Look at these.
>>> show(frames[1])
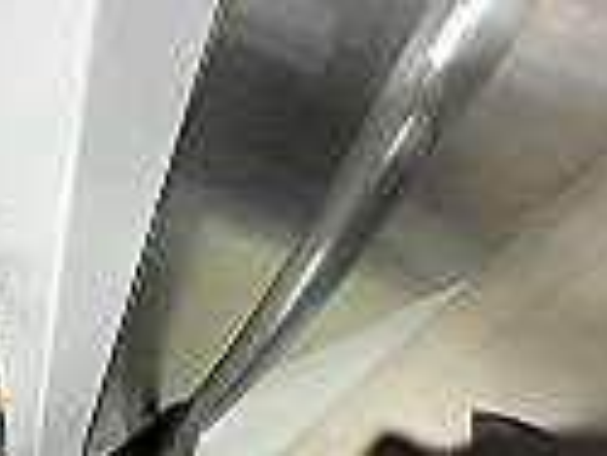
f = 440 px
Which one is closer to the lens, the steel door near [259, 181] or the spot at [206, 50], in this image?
the spot at [206, 50]
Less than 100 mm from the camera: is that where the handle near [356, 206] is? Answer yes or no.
no
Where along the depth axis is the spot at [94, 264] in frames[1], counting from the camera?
181 mm
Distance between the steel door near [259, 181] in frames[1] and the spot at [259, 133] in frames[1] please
26 mm
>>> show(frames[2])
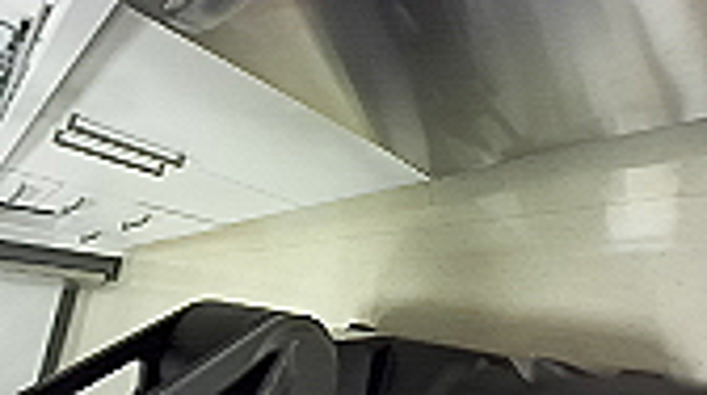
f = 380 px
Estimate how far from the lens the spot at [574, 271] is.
769 mm
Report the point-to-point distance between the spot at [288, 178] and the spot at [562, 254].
658 mm
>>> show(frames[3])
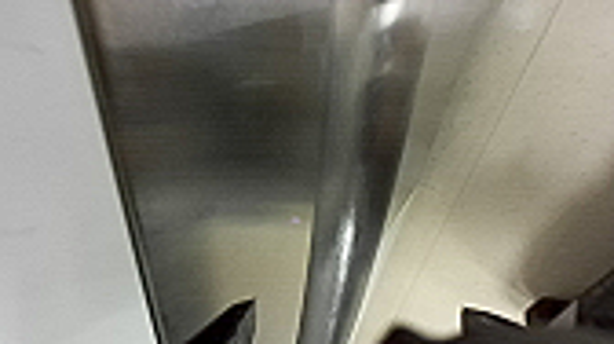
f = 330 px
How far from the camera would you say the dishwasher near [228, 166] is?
129 mm
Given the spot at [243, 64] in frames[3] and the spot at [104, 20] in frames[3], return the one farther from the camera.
the spot at [243, 64] in frames[3]
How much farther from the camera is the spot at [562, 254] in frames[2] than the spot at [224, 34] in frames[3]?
692 mm
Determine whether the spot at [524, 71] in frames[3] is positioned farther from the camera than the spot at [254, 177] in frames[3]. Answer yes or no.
yes
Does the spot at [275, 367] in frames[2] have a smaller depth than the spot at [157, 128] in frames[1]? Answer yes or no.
no
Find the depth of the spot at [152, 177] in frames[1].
166 mm
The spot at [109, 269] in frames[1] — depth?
188 mm
